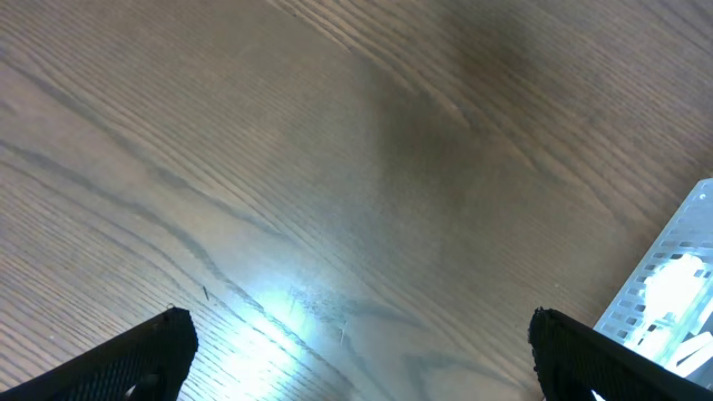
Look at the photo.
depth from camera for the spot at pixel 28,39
It's roughly 347 millimeters from the lens.
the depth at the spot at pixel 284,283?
Somewhere near 338 millimeters.
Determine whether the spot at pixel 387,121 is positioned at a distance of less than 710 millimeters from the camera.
yep
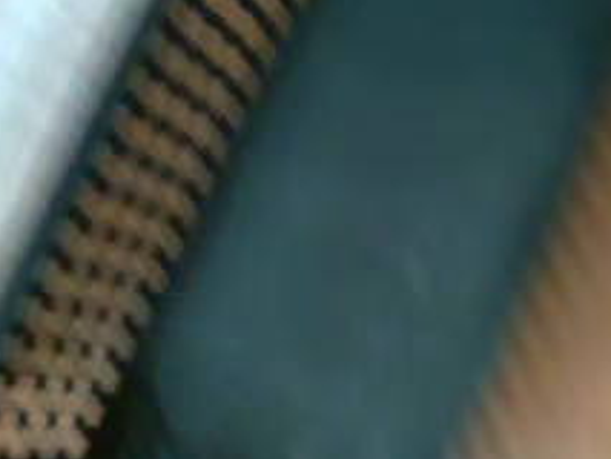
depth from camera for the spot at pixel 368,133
It's roughly 319 millimeters from the lens.
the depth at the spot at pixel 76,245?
Somewhere near 264 millimeters.
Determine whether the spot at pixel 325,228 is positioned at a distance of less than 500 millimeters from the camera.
yep
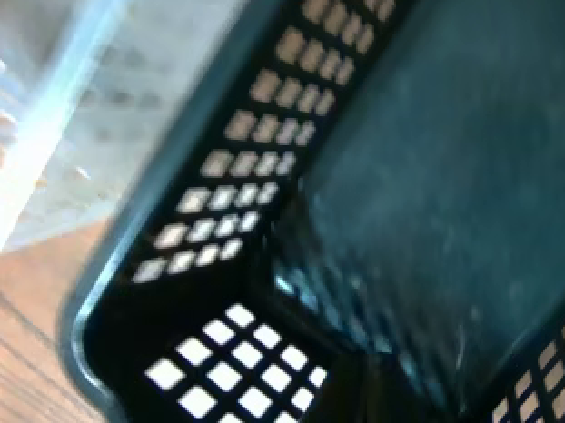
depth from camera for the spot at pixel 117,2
It's roughly 135 millimeters from the lens.
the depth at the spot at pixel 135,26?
Somewhere near 147 millimeters.
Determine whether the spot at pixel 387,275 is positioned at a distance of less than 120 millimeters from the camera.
nope
